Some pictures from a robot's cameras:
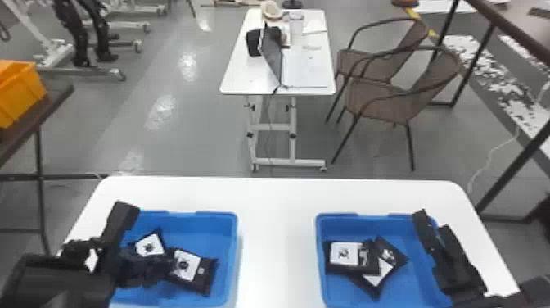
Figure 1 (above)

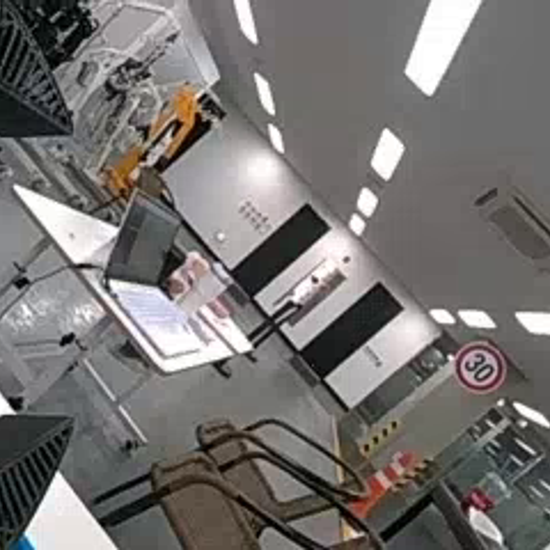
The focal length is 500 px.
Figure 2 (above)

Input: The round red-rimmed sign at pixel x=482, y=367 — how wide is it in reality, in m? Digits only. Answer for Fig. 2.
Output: 0.49
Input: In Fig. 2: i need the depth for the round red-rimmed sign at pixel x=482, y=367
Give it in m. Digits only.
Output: 4.56
